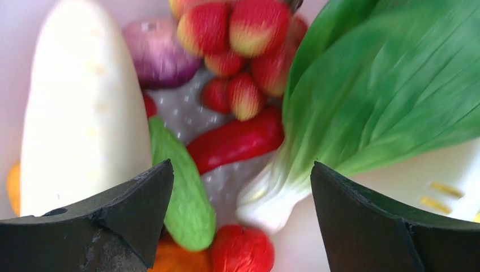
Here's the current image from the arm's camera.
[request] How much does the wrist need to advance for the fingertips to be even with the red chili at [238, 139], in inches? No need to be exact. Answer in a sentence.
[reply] The approach depth from the fingertips to the red chili at [238, 139] is about 2 inches.
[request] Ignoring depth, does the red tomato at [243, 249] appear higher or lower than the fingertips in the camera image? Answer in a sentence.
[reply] The red tomato at [243, 249] is lower in the camera image.
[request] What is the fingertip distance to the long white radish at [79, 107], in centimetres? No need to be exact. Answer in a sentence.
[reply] The straight-line distance between the gripper tips and the long white radish at [79, 107] is 9 centimetres.
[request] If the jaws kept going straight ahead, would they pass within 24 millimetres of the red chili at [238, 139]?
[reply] No
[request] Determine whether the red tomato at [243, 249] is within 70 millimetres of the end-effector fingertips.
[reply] No
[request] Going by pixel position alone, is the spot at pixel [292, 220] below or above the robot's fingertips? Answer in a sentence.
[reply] The spot at pixel [292, 220] appears below the robot's fingertips in the image.
